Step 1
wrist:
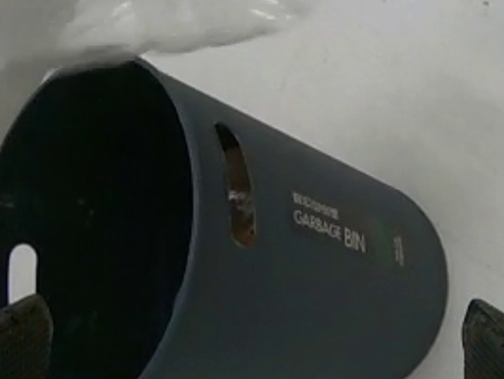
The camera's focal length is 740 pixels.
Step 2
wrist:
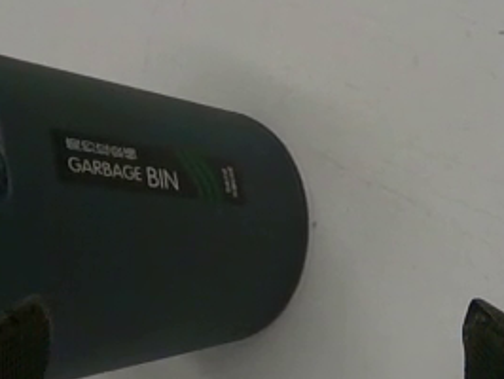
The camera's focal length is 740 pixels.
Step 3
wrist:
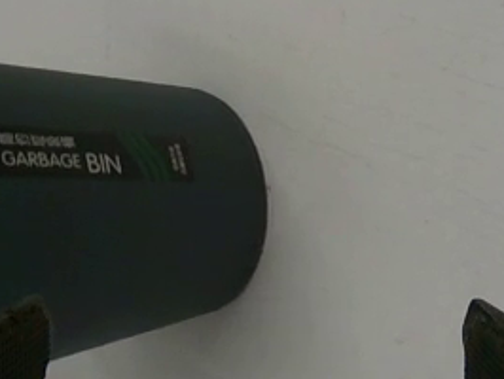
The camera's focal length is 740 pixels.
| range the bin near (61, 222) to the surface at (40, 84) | 78 mm. |
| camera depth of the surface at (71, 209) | 337 mm. |
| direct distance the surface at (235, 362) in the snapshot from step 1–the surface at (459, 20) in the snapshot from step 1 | 313 mm. |
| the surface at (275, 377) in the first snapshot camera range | 381 mm. |
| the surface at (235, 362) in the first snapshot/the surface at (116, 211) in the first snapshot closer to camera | The surface at (235, 362) in the first snapshot. |
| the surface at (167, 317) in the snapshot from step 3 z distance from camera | 413 mm. |
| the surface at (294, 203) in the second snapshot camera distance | 450 mm. |
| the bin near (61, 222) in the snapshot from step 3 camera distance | 333 mm. |
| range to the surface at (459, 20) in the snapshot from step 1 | 529 mm. |
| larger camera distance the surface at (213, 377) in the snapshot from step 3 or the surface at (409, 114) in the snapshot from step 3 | The surface at (213, 377) in the snapshot from step 3. |
